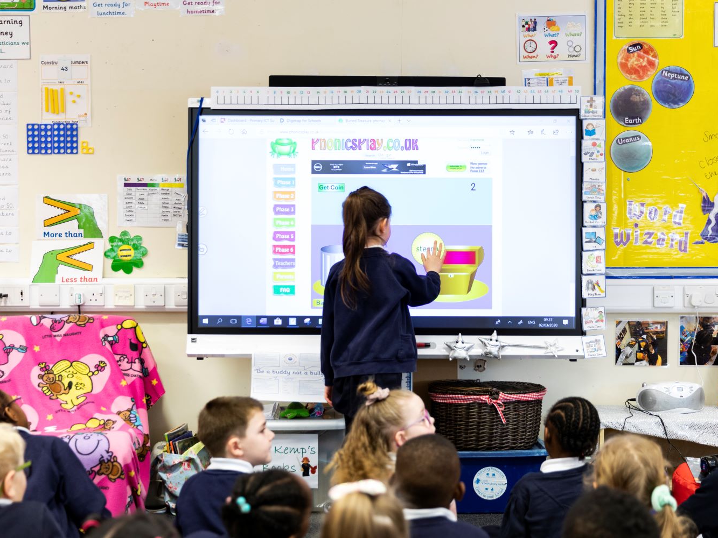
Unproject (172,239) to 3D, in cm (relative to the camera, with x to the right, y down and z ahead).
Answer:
(-80, -13, 307)

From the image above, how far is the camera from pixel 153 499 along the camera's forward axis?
2.88 metres

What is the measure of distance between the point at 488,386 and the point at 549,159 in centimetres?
93

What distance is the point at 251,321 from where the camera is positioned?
2.83m

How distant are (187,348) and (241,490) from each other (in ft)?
5.36

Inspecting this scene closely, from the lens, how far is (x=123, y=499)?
8.06 ft

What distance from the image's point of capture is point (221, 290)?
2.84 metres

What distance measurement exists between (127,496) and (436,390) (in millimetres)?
1192

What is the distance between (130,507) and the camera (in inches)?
100

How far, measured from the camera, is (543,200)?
279 cm

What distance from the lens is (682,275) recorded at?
118 inches

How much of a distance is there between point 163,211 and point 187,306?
427 millimetres

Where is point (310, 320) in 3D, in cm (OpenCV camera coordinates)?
(-19, 21, 282)

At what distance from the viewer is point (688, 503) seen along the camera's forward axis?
185 cm

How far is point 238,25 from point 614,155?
1701 mm

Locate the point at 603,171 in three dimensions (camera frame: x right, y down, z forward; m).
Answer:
(0.97, -0.39, 2.79)

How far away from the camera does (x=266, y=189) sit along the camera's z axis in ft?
9.29

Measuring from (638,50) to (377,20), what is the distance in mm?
1113
